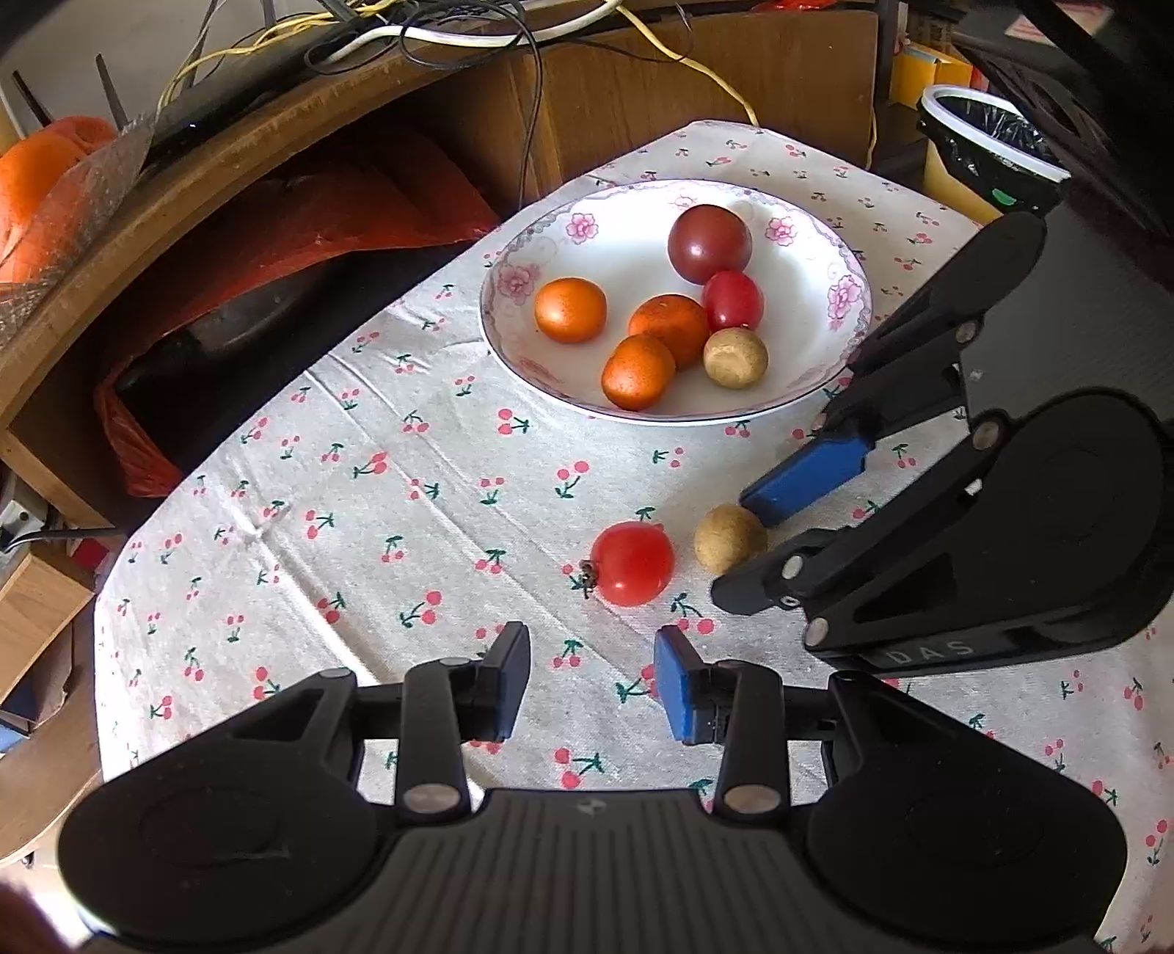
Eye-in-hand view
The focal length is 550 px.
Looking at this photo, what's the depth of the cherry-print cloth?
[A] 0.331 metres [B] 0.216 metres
[B] 0.216 metres
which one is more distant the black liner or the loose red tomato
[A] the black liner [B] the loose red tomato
[A] the black liner
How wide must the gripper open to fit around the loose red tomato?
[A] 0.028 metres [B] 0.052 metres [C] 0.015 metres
[A] 0.028 metres
